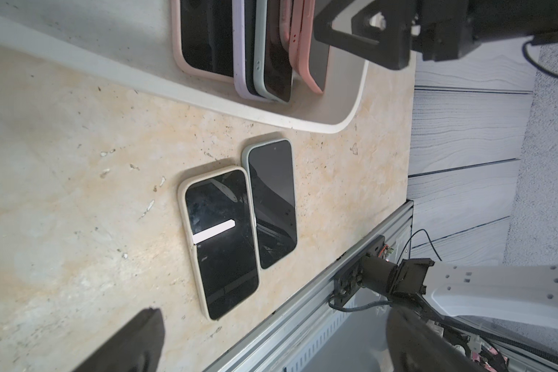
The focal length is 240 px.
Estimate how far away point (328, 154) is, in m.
0.382
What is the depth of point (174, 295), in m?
0.235
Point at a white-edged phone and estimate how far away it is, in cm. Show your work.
Position in the image: (216, 208)
Edge pixels: (209, 172), (237, 304)
Span in pixels = √((237 - 209)² + (304 - 172)²) = 135 px
Real span ≈ 14.6 cm
Depth = focal length · real span / span in pixels = 240 · 14.6 / 135 = 26.0 cm
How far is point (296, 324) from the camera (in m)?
0.375
